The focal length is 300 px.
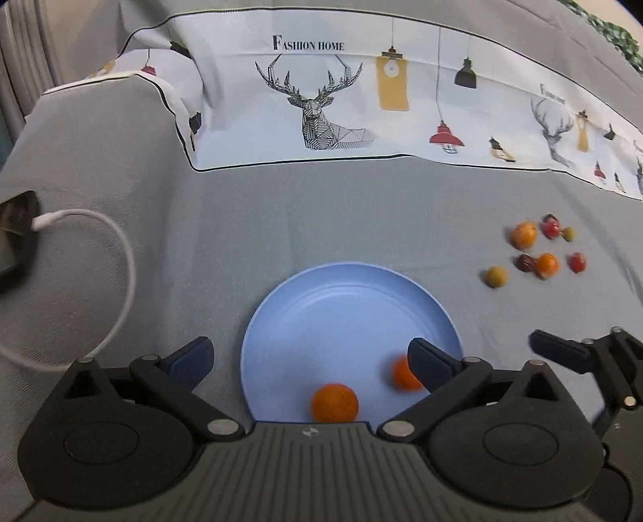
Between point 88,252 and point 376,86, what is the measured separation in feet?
1.703

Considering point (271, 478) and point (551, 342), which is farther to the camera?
point (551, 342)

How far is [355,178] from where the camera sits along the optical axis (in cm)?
41.4

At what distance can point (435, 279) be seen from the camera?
12.71 inches

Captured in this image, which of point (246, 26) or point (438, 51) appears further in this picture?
point (438, 51)

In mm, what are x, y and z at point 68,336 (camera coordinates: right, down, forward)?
(-144, 41, 129)

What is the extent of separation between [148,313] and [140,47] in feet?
1.540

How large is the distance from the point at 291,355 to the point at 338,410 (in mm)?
68

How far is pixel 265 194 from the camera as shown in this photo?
0.386 meters

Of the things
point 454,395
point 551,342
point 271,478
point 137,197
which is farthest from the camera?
point 137,197

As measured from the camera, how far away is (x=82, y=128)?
0.625 ft

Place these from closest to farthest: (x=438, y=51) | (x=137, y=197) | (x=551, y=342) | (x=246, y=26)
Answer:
(x=551, y=342)
(x=137, y=197)
(x=246, y=26)
(x=438, y=51)

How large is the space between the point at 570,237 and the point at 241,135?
23.53 inches

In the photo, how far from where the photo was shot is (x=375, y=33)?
411 millimetres

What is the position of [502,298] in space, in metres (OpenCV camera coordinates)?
(0.230, 0.038, 0.311)

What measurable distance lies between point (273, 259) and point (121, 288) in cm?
17.1

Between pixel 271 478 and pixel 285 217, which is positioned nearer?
pixel 271 478

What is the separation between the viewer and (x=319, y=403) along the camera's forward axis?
0.209 m

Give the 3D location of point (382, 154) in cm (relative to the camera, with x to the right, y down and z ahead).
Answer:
(11.2, -18.3, 45.1)

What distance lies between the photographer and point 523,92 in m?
0.470

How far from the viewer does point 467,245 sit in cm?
35.7

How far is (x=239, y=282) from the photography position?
30.4 cm

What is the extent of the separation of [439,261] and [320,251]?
143mm
